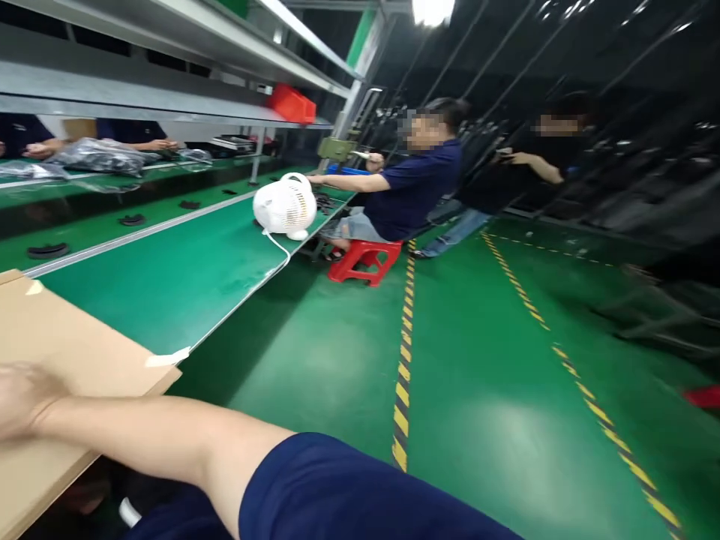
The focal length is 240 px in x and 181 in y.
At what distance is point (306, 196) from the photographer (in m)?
0.678

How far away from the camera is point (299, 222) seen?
0.720m

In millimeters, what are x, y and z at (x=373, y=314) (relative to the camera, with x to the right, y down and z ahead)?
(73, 389, 1703)

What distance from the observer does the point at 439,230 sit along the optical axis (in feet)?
8.835

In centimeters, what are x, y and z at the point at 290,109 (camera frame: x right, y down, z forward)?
(-31.0, -101.4, 107.6)

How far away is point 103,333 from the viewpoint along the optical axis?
27.2 centimetres

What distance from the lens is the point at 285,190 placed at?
65.7 centimetres

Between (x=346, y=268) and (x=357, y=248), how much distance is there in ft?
0.662

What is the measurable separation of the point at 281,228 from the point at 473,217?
1972 mm

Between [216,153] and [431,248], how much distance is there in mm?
2390

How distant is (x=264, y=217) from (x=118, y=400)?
66.7cm

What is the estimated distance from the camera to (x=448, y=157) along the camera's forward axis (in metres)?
1.272

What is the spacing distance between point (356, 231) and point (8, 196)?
1776mm

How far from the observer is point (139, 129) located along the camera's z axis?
108.9cm

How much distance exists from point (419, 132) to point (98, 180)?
4.841 feet

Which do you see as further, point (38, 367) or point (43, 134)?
point (43, 134)

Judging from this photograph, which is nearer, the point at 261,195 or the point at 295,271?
the point at 261,195

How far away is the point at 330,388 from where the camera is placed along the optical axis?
1143 millimetres

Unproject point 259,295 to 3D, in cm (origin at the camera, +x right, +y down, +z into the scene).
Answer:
(-55.5, 20.3, 127.3)

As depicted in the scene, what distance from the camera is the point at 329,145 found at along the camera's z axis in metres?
1.362

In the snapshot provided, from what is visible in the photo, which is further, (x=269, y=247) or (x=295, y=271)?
(x=295, y=271)
